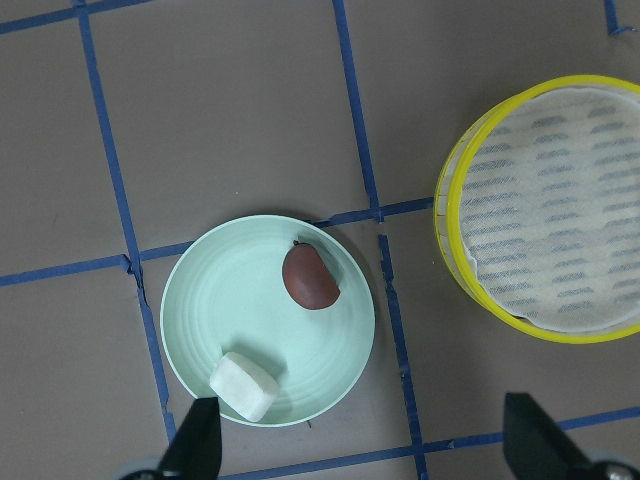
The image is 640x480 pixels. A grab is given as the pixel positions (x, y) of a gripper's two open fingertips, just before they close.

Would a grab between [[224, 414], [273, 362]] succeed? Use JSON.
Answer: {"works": true}

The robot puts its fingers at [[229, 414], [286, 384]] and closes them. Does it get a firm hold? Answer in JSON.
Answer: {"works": true}

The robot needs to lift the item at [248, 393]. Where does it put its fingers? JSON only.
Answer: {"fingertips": [[228, 409], [259, 362]]}

